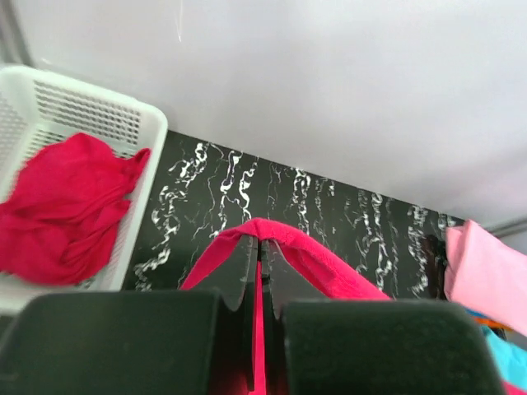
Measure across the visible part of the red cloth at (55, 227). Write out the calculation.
Actual span ~ 23.3 cm
Edges: (35, 282), (91, 136)
Span in pixels = sqrt((91 - 35)**2 + (282 - 136)**2) = 156 px
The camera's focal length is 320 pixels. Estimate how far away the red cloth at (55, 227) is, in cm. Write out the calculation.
Distance from the camera = focal length * actual span / span in pixels = 320 * 23.3 / 156 = 47.8 cm
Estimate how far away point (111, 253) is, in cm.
50.9
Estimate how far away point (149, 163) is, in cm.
50.8
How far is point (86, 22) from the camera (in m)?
0.453
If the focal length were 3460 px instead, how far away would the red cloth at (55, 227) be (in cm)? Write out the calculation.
Distance from the camera = focal length * actual span / span in pixels = 3460 * 23.3 / 156 = 516.8 cm
